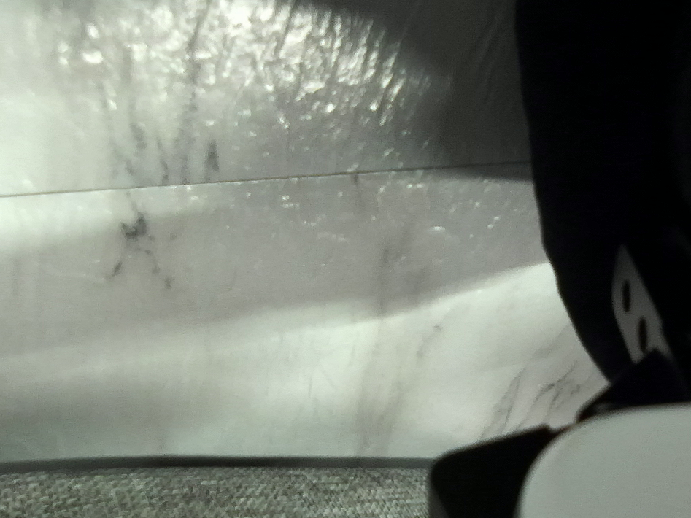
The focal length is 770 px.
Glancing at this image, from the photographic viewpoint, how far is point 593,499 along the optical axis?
0.231 feet

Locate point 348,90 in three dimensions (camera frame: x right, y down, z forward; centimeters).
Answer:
(0.1, -3.5, 16.0)

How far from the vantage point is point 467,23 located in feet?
0.528

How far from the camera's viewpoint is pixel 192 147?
0.502 feet

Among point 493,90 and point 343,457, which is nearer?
point 493,90

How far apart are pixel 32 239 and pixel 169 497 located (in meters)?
0.076

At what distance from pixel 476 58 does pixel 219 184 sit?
63mm

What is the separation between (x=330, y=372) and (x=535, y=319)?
78 millimetres

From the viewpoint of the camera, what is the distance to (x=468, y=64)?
16.8 centimetres

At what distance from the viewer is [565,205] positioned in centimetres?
13.6

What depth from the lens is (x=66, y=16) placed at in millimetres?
126

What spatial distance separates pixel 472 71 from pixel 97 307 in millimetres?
97

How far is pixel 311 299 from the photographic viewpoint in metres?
0.199

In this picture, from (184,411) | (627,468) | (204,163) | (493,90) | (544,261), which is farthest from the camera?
(544,261)

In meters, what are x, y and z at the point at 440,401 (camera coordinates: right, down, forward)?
(0.033, 0.049, 0.265)

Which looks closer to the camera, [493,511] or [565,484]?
[565,484]

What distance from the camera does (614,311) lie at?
13.7 centimetres

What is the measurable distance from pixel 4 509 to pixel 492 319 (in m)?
0.144

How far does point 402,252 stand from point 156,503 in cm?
8.5

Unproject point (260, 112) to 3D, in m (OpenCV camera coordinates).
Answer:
(-0.016, -0.029, 0.154)

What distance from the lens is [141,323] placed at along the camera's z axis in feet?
0.588

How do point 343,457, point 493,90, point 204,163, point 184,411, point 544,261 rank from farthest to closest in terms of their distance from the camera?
1. point 343,457
2. point 544,261
3. point 184,411
4. point 493,90
5. point 204,163

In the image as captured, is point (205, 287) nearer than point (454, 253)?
Yes
